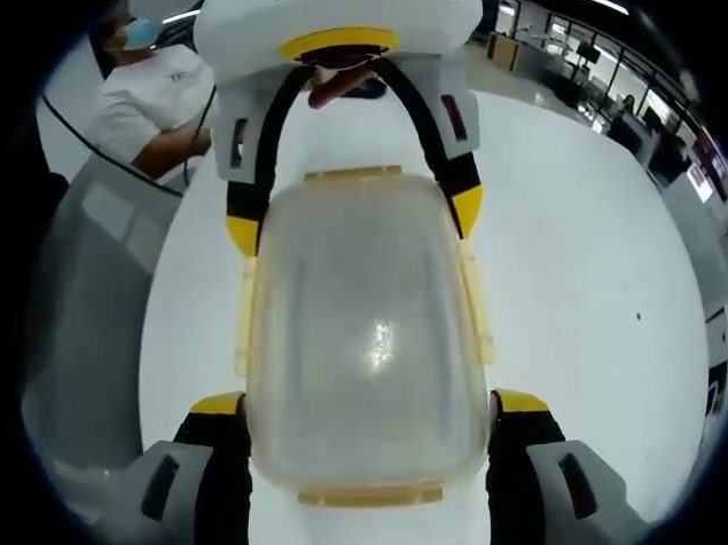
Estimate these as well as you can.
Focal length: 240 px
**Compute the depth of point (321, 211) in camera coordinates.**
15.7 cm.

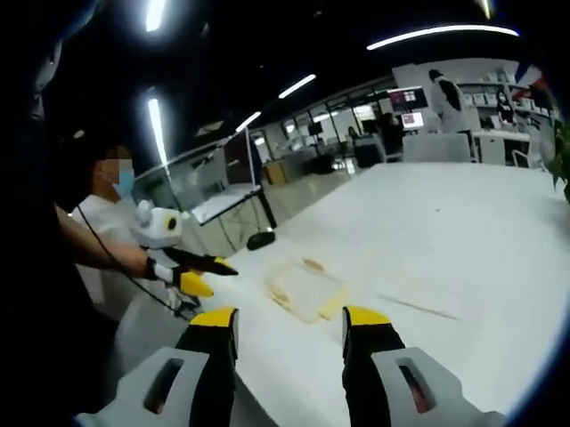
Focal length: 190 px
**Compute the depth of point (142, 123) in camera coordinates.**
258.8 cm.

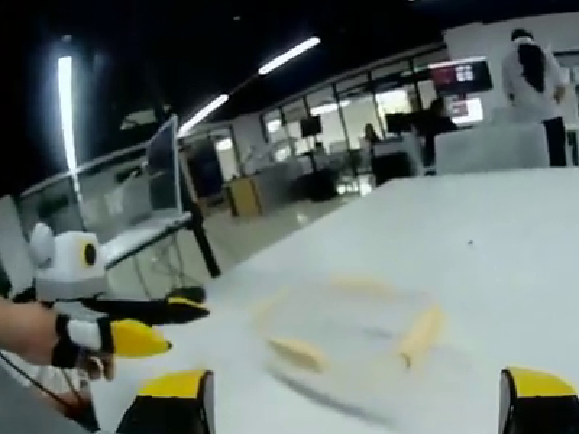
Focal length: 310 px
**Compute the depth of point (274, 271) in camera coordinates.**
62.9 cm.

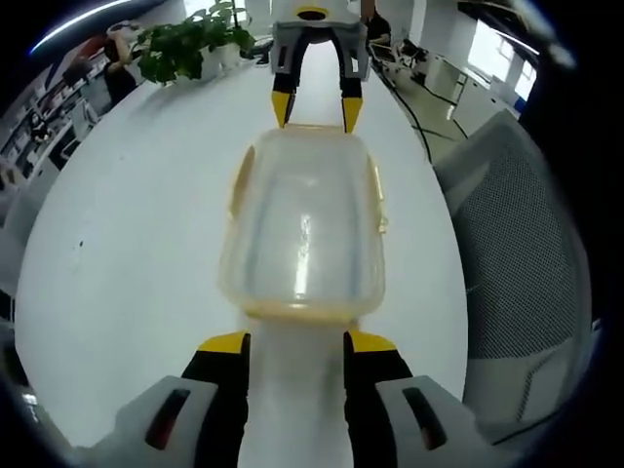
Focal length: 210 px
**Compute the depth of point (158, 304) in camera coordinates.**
17.6 cm.

